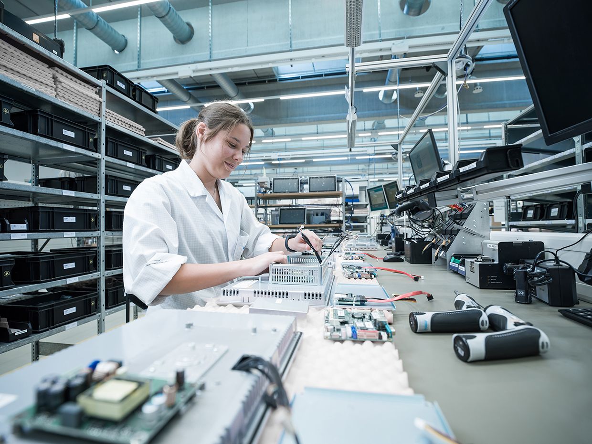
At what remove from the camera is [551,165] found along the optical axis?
11.6 ft

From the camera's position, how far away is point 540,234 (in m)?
1.25

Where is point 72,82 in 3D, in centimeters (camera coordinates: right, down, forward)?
(-151, -94, 194)

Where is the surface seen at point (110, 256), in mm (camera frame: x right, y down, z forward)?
(-1532, 282, 2371)

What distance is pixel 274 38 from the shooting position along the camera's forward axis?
3494 mm

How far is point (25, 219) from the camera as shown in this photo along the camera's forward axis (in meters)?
1.69

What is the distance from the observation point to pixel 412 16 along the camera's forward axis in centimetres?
317

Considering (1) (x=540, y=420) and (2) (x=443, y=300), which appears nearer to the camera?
(1) (x=540, y=420)

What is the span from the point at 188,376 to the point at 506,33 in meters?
3.17

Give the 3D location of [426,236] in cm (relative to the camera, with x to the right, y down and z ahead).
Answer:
(96, 11, 212)

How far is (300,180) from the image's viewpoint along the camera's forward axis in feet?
15.0

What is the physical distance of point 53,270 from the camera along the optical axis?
5.83ft

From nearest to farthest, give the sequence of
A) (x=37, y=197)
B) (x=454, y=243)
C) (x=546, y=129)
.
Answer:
(x=546, y=129) < (x=454, y=243) < (x=37, y=197)

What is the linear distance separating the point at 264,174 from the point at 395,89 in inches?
98.8

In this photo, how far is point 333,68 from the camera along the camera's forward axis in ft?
14.6

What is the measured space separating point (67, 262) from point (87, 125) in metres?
1.16

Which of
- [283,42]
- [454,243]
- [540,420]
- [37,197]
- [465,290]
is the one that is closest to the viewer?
[540,420]

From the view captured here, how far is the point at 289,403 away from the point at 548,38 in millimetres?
1033

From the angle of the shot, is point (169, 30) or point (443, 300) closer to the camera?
point (443, 300)

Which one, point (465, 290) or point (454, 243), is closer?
point (465, 290)

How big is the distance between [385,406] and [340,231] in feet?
13.9

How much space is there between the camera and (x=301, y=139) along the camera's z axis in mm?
5965

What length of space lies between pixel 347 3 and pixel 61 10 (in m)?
3.19
